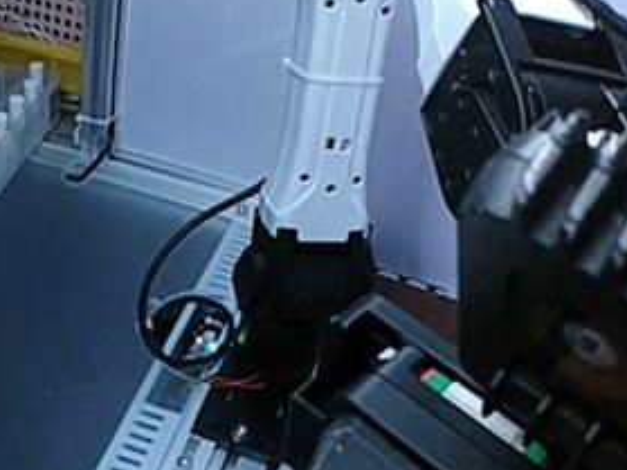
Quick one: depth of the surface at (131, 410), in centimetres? It's roughly 53.5 cm from the lens.
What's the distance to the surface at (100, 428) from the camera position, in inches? Depth: 20.3 in.
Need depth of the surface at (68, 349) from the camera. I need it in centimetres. Around 56.6 cm.
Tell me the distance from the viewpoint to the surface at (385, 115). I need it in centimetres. Maybe 67.0 cm.
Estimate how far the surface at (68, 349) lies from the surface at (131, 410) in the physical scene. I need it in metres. Looks like 0.077 m.
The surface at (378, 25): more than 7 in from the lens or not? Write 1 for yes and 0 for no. 1
